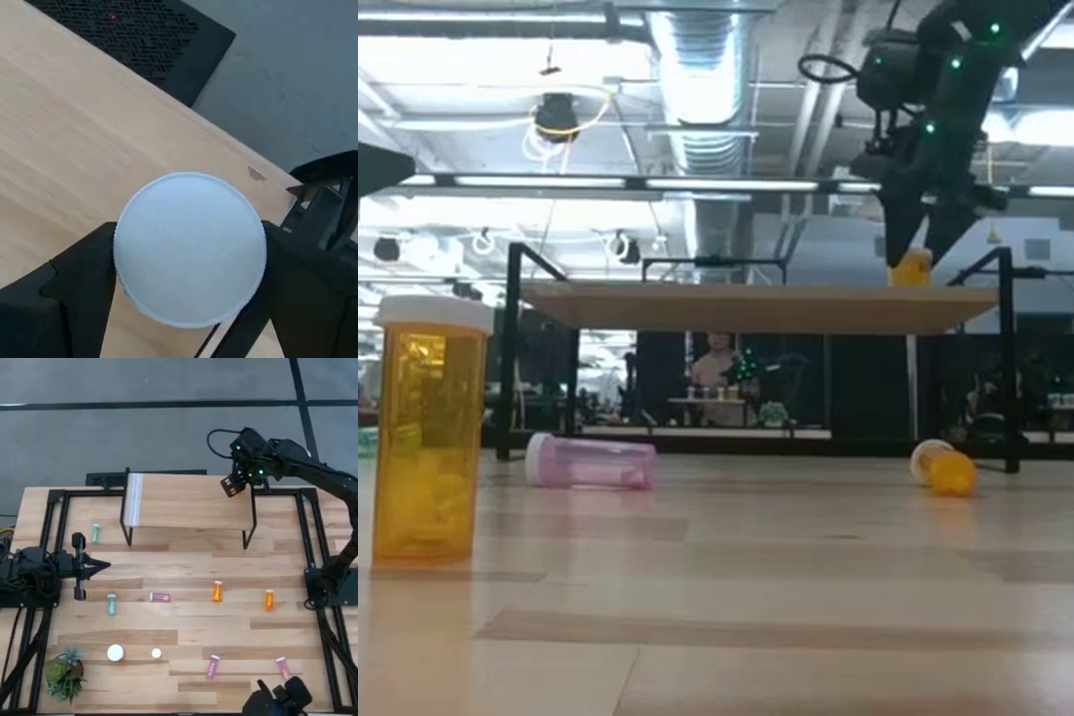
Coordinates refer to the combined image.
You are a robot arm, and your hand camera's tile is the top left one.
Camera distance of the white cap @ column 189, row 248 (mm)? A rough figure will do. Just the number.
89
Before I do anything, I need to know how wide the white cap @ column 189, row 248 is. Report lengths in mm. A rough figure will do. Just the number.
43
